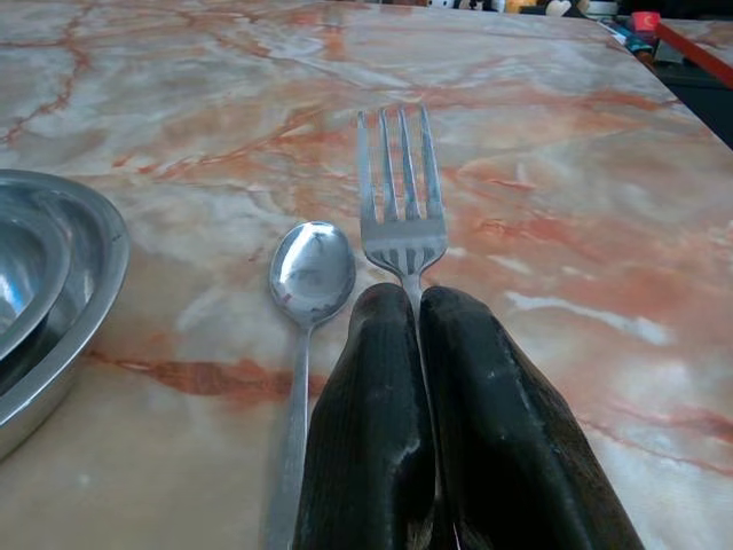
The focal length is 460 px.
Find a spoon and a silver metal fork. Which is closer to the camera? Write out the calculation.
Spoon: pixel (312, 268), depth ≈ 21.2 cm
Silver metal fork: pixel (406, 245), depth ≈ 12.8 cm
Depths: 12.8 < 21.2
Answer: silver metal fork
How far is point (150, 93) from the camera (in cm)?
40.4
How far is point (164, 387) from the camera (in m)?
0.177
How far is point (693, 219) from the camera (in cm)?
27.9
